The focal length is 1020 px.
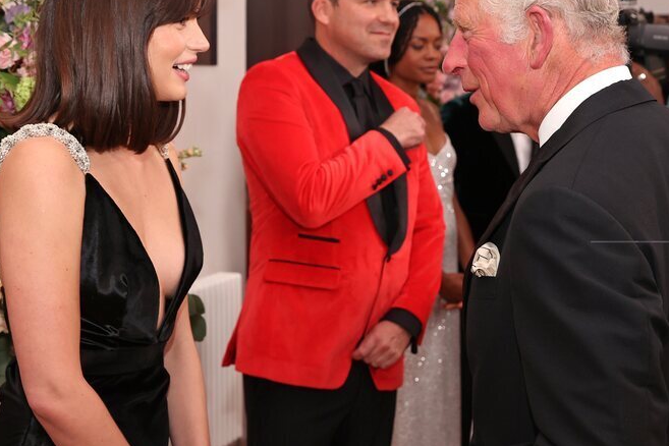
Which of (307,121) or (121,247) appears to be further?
(307,121)

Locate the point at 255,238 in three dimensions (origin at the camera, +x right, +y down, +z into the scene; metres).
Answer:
(-0.20, 0.04, 2.58)

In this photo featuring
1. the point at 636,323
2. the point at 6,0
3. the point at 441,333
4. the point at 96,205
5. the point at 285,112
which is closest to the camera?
the point at 636,323

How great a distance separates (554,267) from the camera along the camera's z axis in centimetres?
111

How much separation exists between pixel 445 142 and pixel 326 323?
1102 mm

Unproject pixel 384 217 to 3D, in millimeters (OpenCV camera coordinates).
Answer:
(124, -14, 2540)

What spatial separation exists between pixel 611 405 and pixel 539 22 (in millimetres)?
486

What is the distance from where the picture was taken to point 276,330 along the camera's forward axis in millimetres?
2470

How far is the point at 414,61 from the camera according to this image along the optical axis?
3.38m

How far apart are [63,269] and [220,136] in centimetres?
217

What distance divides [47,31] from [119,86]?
141mm

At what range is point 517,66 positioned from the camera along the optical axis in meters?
1.31

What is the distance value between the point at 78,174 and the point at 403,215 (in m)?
1.20

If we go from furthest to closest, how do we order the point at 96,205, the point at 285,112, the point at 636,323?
the point at 285,112 → the point at 96,205 → the point at 636,323

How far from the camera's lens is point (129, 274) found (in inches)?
62.0

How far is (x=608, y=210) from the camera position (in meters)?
1.12

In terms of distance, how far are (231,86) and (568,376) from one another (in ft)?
8.77

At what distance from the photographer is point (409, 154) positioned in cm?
268

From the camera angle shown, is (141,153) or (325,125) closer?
(141,153)

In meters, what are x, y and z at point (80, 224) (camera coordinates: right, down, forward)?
(-0.37, 0.00, 1.48)

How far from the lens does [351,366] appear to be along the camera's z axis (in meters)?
2.50

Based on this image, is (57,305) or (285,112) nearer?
(57,305)

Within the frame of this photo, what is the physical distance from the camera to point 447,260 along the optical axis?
329 cm
